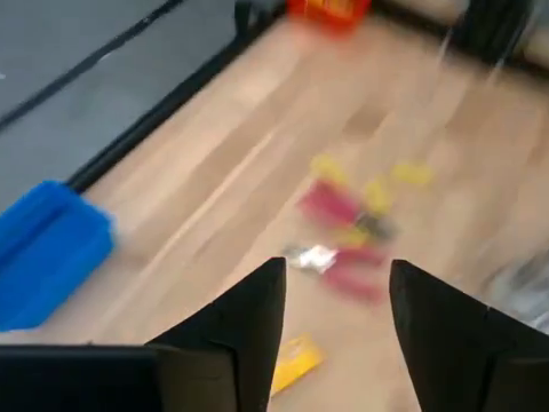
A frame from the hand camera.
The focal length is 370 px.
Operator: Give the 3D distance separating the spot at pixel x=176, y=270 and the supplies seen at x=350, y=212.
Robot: 245 mm
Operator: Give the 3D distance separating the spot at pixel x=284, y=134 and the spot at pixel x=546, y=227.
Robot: 411 mm
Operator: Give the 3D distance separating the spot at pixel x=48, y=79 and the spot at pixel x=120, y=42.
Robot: 401 mm
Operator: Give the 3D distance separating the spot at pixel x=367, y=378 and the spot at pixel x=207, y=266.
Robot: 234 mm
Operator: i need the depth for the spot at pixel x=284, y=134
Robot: 588 mm
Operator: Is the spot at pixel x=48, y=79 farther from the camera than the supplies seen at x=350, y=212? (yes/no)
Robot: yes
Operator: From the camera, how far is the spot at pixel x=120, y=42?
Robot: 2004 mm
